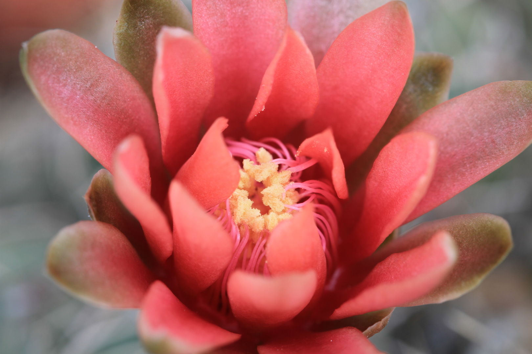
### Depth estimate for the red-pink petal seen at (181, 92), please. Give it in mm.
Roughly 62 mm

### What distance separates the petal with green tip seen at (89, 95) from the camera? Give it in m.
Roughly 0.061 m

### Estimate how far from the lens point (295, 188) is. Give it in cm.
Roughly 6.8 cm

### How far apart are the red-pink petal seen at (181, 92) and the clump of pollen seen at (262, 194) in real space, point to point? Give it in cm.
Roughly 1.3 cm

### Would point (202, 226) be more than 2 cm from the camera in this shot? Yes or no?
Yes

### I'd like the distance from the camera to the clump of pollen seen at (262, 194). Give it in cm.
Roughly 6.8 cm

